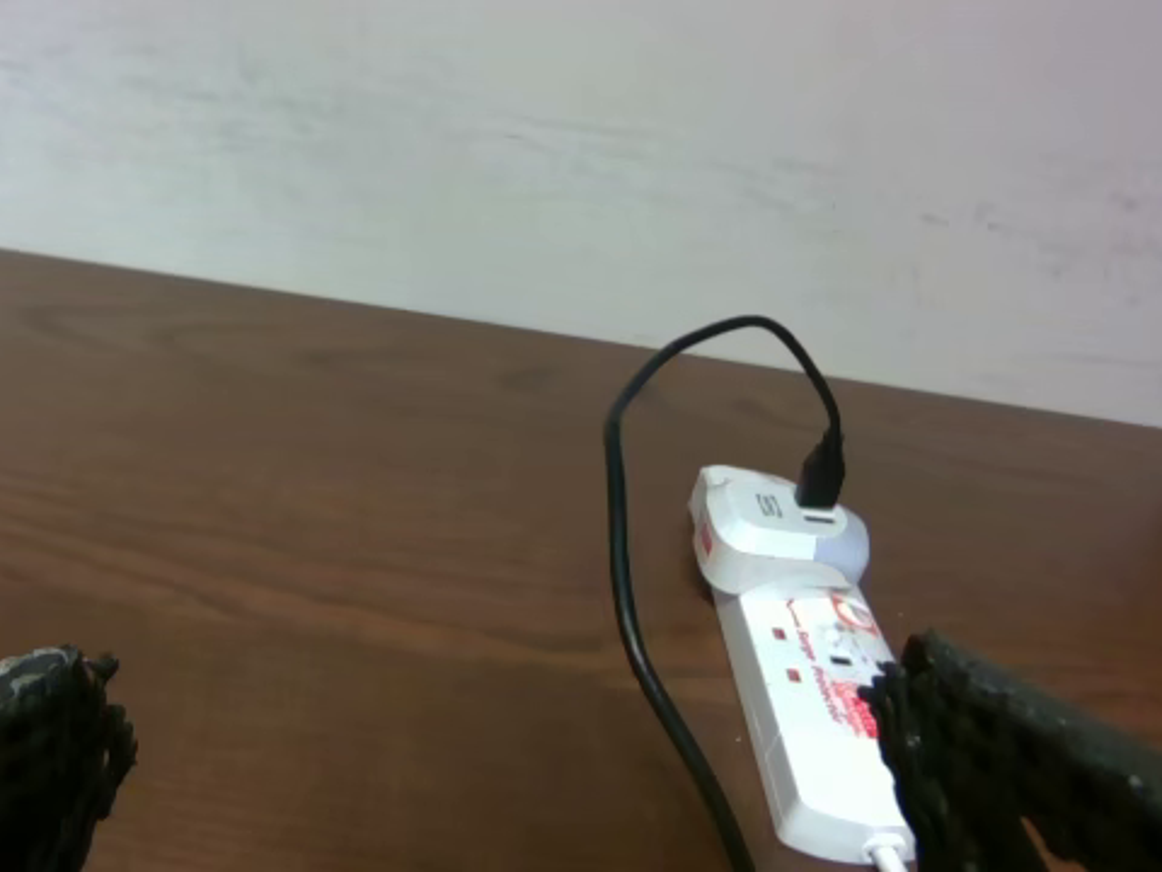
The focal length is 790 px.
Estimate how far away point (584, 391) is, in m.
0.549
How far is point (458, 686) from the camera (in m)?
0.312
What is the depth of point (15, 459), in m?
0.401
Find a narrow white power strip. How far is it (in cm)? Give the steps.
Pixel: (783, 555)
Opposite edges: (737, 681), (888, 650)
Size in the image = √((888 - 737)² + (681 - 650)²) = 154 px
Real size ≈ 6.4 cm
Distance = focal length · real size / size in the image = 790 · 6.4 / 154 = 32.8 cm
